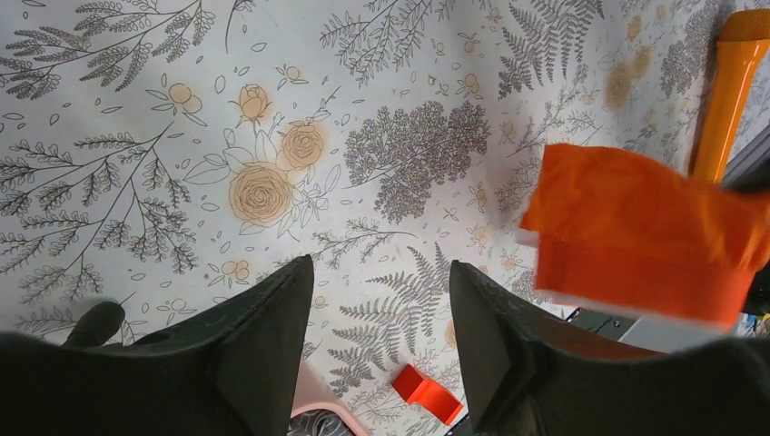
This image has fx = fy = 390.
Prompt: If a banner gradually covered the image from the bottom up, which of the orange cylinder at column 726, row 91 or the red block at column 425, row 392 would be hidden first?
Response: The red block

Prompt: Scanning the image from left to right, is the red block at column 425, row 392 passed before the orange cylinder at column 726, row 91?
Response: Yes

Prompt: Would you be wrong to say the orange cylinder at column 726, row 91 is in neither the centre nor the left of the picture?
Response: No

